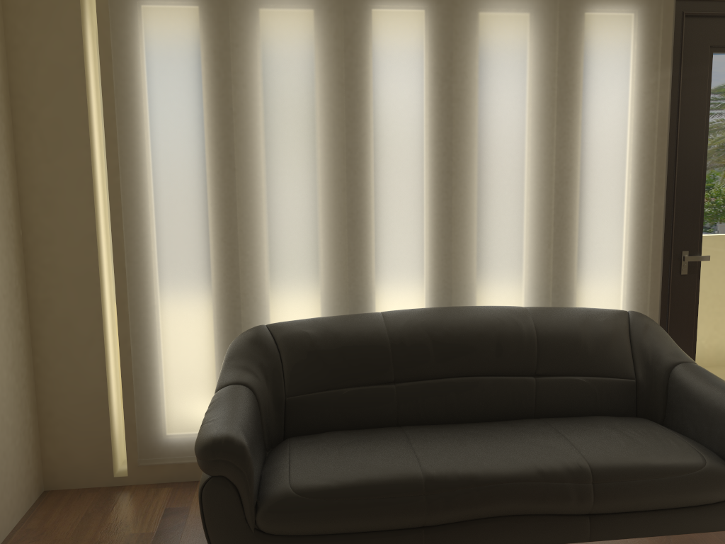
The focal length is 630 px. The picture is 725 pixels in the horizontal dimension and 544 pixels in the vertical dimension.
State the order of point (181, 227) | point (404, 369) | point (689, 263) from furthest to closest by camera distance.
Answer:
point (689, 263) → point (181, 227) → point (404, 369)

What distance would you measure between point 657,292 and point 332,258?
180cm

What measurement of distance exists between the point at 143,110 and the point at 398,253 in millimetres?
1434

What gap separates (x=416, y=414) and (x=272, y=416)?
0.66 meters

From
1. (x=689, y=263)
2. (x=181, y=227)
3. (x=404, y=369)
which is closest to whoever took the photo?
(x=404, y=369)

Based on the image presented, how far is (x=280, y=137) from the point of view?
3113mm

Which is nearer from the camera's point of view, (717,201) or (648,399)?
(648,399)

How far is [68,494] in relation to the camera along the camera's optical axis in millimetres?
3181

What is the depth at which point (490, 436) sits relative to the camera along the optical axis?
266 cm

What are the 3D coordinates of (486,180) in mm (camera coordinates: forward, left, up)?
(3258, -641, 472)

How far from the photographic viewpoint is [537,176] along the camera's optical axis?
10.8 ft

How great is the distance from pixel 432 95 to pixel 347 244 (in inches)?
33.9

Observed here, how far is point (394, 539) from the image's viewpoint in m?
2.35

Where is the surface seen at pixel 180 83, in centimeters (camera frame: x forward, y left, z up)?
(303, 88, 91)

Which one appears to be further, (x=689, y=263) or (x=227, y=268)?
(x=689, y=263)

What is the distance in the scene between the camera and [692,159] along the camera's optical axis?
3414 mm

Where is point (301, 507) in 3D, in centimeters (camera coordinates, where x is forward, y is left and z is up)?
(228, 22, -85)

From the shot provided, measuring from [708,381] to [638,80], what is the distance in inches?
61.8

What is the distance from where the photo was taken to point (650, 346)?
3.08m

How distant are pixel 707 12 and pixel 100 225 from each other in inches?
131

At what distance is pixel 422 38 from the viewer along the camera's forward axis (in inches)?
123

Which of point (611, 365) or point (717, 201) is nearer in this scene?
point (611, 365)

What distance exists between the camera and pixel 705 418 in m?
2.69
